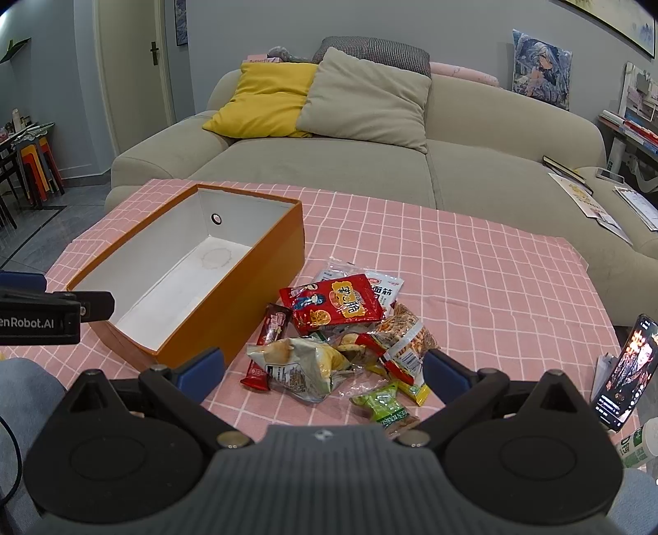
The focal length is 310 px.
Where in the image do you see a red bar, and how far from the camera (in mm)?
(275, 324), 390 mm

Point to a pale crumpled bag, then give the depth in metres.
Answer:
(304, 361), 0.302 metres

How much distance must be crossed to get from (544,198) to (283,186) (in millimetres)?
744

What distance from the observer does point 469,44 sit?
38.59 inches

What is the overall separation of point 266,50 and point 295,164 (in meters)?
0.91

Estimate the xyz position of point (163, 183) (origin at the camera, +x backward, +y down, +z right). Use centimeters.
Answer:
(-76.6, -27.0, -46.3)

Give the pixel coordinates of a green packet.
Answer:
(385, 405)

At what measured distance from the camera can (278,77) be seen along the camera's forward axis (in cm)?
101.2

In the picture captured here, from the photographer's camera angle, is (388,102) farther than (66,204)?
No

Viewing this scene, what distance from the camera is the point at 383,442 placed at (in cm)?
5.4

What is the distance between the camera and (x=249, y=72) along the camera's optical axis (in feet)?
3.46

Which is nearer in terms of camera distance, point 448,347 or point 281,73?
point 448,347

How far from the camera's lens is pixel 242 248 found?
0.53 m

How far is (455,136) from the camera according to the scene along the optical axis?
1074mm

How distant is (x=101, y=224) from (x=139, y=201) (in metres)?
0.12

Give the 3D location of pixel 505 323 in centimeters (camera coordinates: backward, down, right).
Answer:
(-40.0, 6.8, 26.8)

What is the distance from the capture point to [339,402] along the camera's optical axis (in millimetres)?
327

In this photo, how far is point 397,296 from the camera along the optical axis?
0.45 meters

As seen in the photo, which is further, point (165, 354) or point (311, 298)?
point (311, 298)

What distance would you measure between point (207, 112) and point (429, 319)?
1277mm

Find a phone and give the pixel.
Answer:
(625, 370)

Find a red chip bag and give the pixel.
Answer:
(335, 303)

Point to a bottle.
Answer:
(640, 444)
